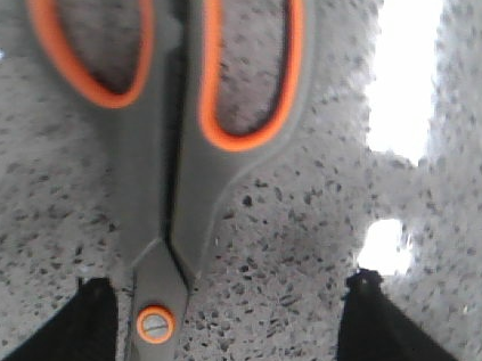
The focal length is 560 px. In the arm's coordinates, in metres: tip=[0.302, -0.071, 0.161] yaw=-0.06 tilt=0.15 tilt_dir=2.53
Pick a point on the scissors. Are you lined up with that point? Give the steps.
Scissors: at (173, 195)
Where the gripper would land: (248, 231)
Error right in the image ≈ -0.021 m
Error up in the image ≈ 0.012 m
Image right, in the arm's axes = (cos(yaw), sin(yaw)) = (cos(-0.06), sin(-0.06)) = (0.998, -0.060)
Image up, in the arm's axes = (-sin(yaw), cos(yaw)) = (0.060, 0.998)
Move = error right × image right + error up × image up = -0.021 × (0.998, -0.060) + 0.012 × (0.060, 0.998) = (-0.020, 0.013) m
New position = tip + move = (0.302, -0.071) + (-0.020, 0.013) = (0.282, -0.058) m
Distance to move = √((-0.020)² + 0.013²) = 0.024 m
Lined up (within 0.02 m)? 0.024 ≥ 0.02, so no
